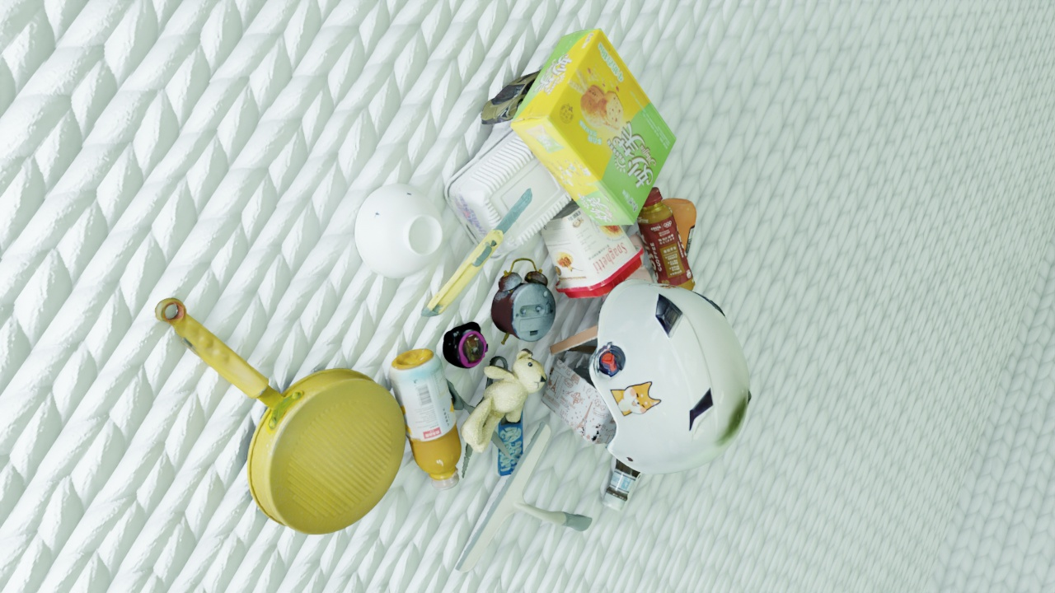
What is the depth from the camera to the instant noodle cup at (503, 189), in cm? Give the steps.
Opposite edges: (467, 233), (545, 167)
Real size across the view: about 13.7 cm
Apparent size = sqrt((545 - 467)^2 + (233 - 167)^2) = 102 px
Focal length: about 760 px
Depth = focal length * real size / apparent size = 760 * 13.7 / 102 = 102.1 cm
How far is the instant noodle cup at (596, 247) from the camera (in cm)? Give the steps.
Opposite edges: (553, 217), (615, 286)
Real size across the view: about 13.4 cm
Apparent size = sqrt((615 - 553)^2 + (286 - 217)^2) = 93 px
Depth = focal length * real size / apparent size = 760 * 13.4 / 93 = 109.5 cm
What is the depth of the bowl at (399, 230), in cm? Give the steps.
Opposite edges: (398, 183), (398, 278)
Real size across the view: about 11.6 cm
Apparent size = 278 - 183 = 95 px
Depth = focal length * real size / apparent size = 760 * 11.6 / 95 = 92.8 cm
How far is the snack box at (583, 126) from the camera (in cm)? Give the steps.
Opposite edges: (542, 66), (649, 193)
Real size across the view: about 21.7 cm
Apparent size = sqrt((649 - 542)^2 + (193 - 66)^2) = 166 px
Depth = focal length * real size / apparent size = 760 * 21.7 / 166 = 99.3 cm
